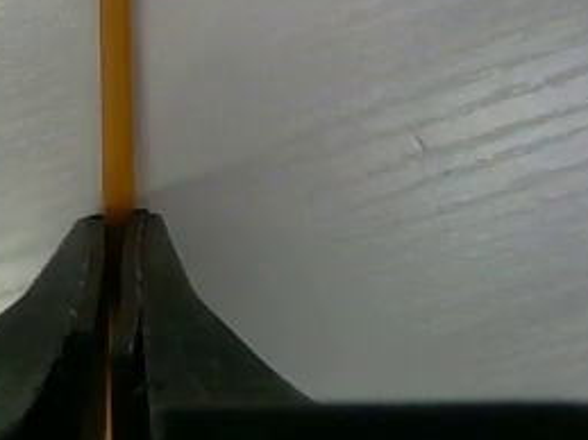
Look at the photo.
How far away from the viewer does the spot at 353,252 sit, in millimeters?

154 mm.

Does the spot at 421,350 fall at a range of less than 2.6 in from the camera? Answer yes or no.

No.

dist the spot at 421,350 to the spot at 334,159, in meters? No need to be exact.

0.04 m.

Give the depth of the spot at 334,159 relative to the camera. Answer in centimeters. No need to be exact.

15 cm.

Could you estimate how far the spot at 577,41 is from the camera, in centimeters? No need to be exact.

15 cm.

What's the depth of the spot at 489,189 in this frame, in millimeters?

153 mm.

